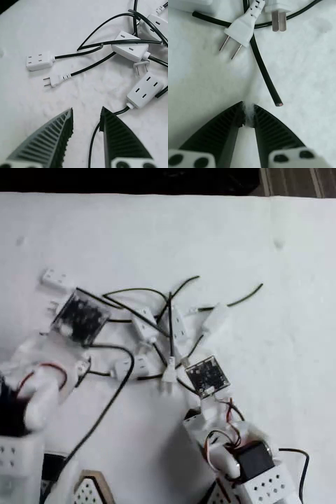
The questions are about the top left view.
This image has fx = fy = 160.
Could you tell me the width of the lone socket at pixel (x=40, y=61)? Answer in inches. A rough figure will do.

1 in.

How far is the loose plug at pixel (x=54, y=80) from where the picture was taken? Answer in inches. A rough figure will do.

11 in.

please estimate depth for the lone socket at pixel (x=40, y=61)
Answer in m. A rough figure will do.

0.29 m.

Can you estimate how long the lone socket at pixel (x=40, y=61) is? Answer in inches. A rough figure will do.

2 in.

